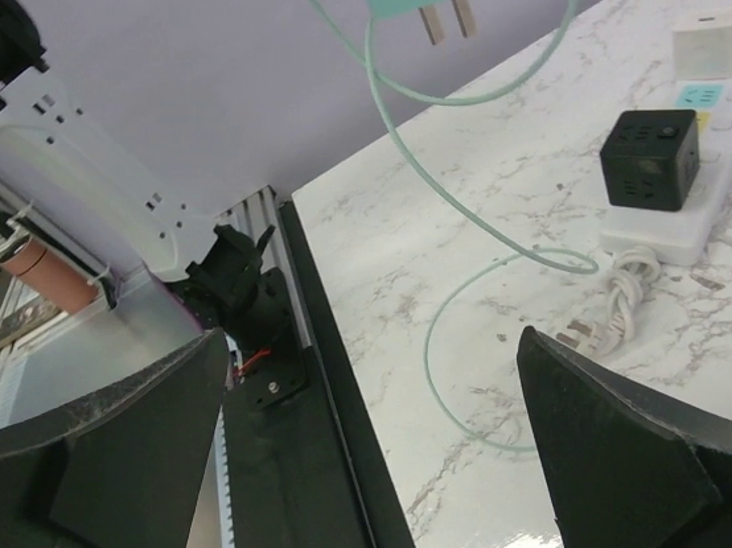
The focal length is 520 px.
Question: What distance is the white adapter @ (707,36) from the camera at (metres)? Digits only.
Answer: 0.474

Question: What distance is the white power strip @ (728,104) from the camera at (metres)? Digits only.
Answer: 0.474

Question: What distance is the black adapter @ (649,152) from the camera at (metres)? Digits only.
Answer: 0.400

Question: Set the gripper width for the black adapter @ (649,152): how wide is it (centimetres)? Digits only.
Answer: 8.2

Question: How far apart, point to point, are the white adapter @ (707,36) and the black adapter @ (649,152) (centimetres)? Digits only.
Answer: 17.3

